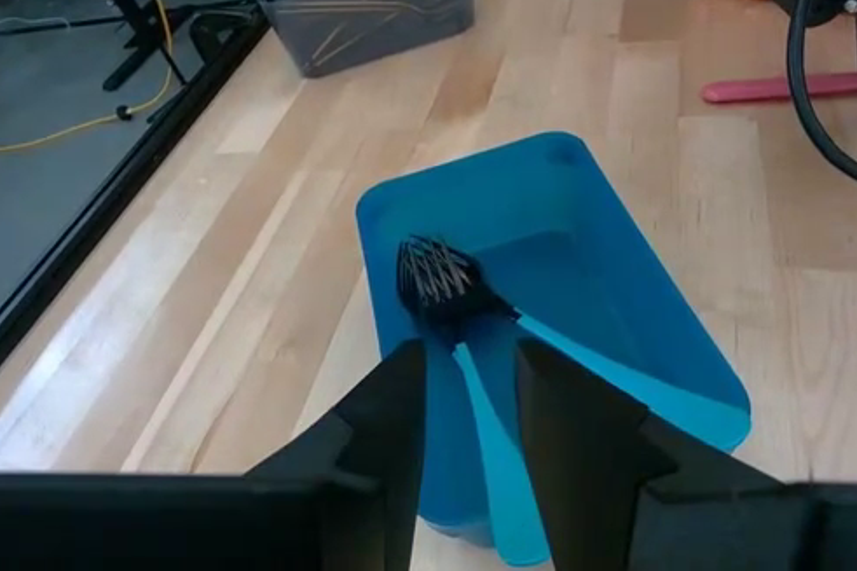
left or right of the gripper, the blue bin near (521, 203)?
right
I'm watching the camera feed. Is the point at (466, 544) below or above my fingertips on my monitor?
below
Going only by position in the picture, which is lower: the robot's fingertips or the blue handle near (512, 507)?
the blue handle near (512, 507)
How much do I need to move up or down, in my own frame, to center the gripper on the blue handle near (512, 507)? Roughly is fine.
down: 9 centimeters
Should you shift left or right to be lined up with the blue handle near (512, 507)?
right
